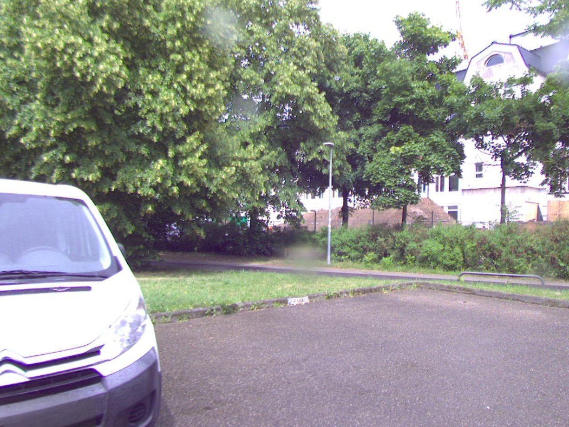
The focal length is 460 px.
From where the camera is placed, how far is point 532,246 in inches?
583

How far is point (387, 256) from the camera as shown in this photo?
18.3 metres

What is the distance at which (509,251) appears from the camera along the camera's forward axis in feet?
47.6

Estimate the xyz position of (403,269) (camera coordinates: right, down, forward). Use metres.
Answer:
(4.24, 1.89, 16.05)

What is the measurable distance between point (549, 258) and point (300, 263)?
28.4 ft

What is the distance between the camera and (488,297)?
9.67 metres

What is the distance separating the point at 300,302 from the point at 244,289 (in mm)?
1612

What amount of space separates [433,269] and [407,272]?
87 cm

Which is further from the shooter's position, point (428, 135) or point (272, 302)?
point (428, 135)

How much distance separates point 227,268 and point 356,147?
892cm

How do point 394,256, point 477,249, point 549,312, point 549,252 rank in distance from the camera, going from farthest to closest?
1. point 394,256
2. point 477,249
3. point 549,252
4. point 549,312

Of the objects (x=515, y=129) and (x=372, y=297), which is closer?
(x=372, y=297)

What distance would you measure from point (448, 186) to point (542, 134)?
40.7 metres

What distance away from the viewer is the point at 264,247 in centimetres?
2090

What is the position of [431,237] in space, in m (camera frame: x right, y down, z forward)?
(5.52, 0.84, 16.98)

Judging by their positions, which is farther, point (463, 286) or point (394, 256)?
point (394, 256)

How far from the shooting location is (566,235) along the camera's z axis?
1402cm

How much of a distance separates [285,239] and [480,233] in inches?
348

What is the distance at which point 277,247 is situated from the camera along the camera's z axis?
2147 cm

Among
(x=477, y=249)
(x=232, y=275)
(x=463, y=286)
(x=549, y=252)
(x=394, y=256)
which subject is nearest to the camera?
(x=463, y=286)

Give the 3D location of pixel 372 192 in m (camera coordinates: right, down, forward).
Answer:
(3.97, -0.89, 20.55)

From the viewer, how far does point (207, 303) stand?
26.1 feet

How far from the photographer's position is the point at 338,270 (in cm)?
1594
